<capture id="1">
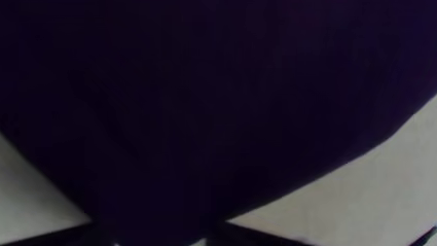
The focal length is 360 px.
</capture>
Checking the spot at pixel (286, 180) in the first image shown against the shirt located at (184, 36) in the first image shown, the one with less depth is the shirt located at (184, 36) in the first image shown.
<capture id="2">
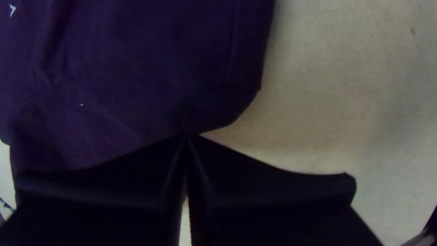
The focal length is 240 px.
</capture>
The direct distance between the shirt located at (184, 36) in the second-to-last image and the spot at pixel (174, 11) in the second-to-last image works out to 0.7 centimetres.
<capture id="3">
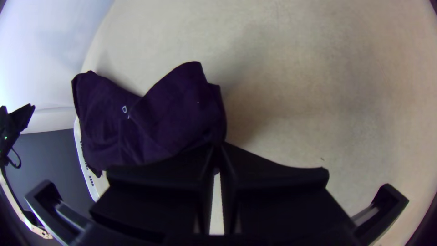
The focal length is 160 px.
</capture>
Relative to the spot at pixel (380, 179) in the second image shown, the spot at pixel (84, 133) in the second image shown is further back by 2.5 centimetres.
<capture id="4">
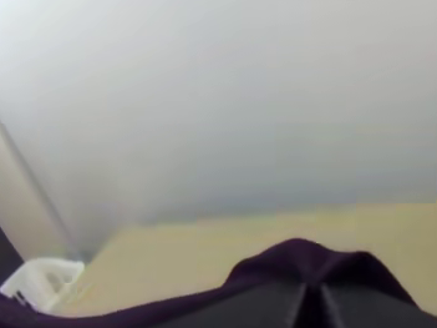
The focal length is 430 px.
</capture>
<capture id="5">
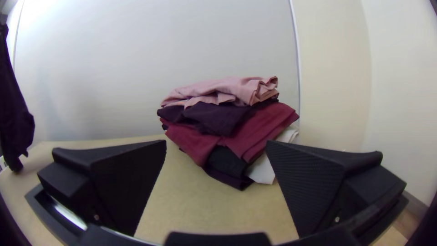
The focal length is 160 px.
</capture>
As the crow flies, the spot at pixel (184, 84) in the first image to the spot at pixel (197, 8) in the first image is 2.1 centimetres.
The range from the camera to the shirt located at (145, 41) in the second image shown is 9.5 centimetres.
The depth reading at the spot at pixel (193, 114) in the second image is 10.5 centimetres.
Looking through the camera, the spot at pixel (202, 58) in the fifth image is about 59.1 centimetres away.
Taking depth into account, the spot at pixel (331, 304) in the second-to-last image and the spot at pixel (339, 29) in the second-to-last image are 57.2 centimetres apart.
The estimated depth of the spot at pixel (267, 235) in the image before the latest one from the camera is 71.1 centimetres.
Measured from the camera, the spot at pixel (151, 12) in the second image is 8.9 centimetres away.
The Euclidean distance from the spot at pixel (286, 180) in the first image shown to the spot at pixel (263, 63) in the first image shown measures 5.0 centimetres.
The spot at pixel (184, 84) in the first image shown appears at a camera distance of 9.4 centimetres.
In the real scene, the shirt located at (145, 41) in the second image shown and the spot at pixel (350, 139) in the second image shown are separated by 10.2 centimetres, point to point.
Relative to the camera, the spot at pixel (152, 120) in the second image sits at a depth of 11.2 centimetres.
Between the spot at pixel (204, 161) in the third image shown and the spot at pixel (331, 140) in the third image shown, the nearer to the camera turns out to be the spot at pixel (204, 161) in the third image shown.
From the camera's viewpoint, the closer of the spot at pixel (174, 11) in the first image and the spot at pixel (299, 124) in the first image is the spot at pixel (174, 11) in the first image.
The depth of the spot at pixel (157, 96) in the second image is 10.5 centimetres.
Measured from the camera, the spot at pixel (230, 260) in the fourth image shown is 69.9 centimetres away.
